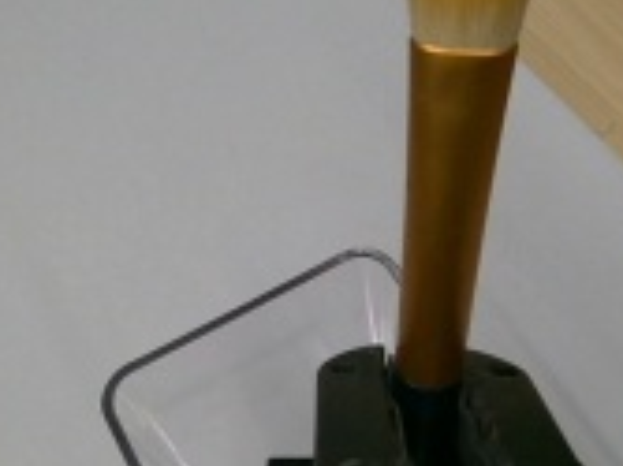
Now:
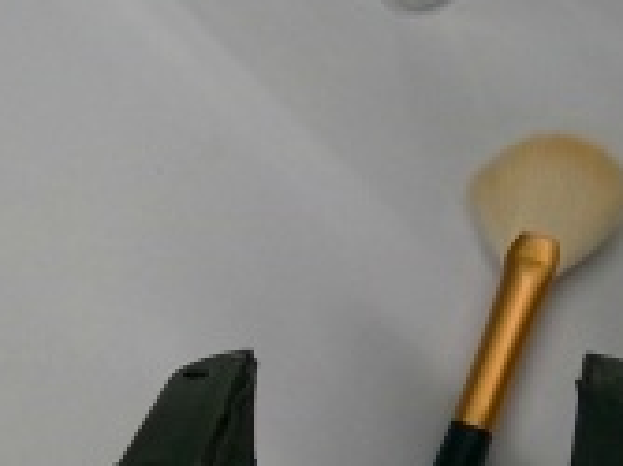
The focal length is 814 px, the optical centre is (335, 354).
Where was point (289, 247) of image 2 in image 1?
out of view
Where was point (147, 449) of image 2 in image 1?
on the gripper
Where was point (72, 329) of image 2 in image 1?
out of view
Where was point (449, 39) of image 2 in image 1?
out of view
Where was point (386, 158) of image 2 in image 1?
out of view
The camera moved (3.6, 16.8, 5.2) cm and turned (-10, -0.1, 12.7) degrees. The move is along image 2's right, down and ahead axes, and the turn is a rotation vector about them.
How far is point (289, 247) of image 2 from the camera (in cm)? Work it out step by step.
In image 1: out of view, so can't triangulate
Estimated depth ≈ 15.3 cm
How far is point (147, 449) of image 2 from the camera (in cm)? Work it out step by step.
In image 1: it moves with the camera, so can't triangulate
Estimated depth ≈ 7.8 cm
